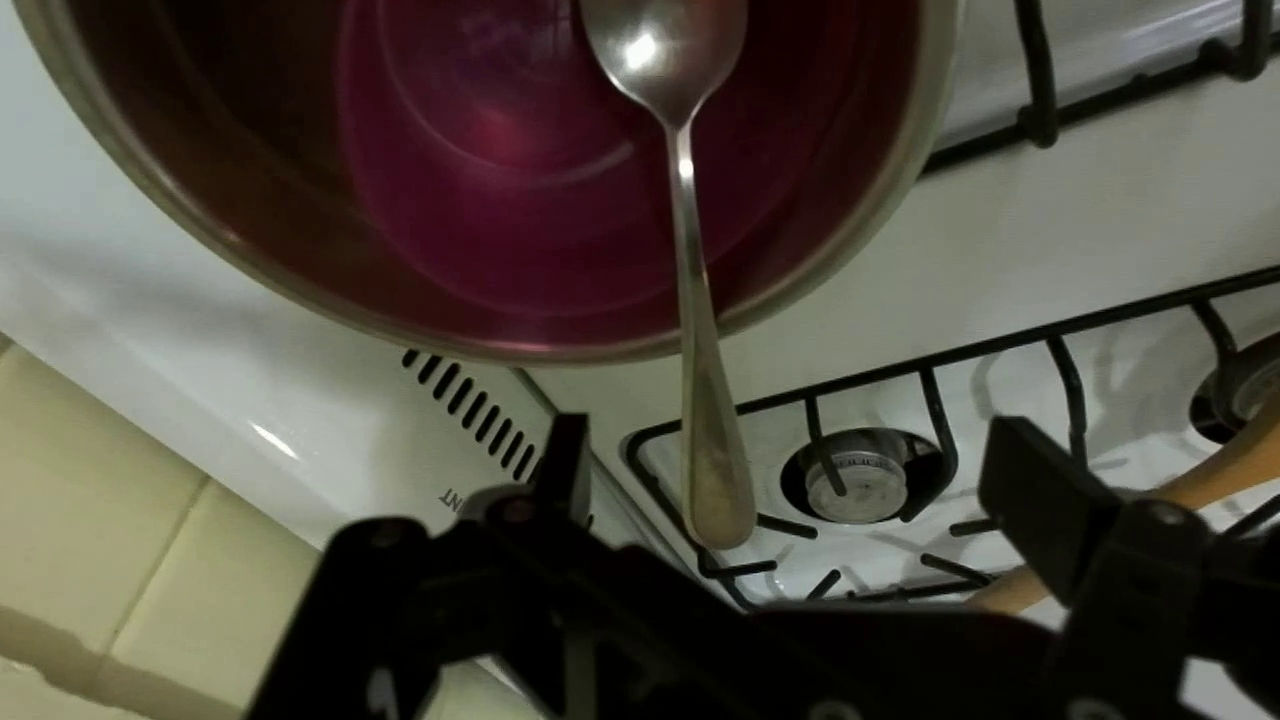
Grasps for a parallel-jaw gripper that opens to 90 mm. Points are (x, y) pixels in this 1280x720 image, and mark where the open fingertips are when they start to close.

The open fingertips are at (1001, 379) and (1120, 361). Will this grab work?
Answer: Yes

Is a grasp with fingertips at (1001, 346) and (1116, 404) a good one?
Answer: Yes

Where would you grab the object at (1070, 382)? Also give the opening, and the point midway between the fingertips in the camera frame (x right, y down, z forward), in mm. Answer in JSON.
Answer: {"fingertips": [[1027, 383], [1094, 367]], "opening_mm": 29, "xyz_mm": [197, 6, 347]}

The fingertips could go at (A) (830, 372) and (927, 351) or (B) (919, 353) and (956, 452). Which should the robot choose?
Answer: B

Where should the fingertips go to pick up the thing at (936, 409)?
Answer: [[906, 413], [966, 400]]

